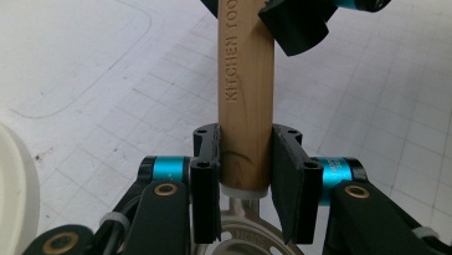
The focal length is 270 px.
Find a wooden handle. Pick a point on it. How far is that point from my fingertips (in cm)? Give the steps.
Where the fingertips would meet: at (241, 151), depth ≈ 11.4 cm
Wooden handle: at (245, 36), depth ≈ 9.3 cm
Forward = object depth - fingertip depth = 9.3 - 11.4 = -2.1 cm
Right of the fingertips ≈ 0.0 cm
Down from the fingertips ≈ -4.1 cm
Distance = √(forward² + right² + down²) = √((-2.1)² + 0.0² + (-4.1)²) = 4.6 cm
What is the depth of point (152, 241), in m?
0.049
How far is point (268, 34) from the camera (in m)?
0.097
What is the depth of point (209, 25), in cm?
24.9
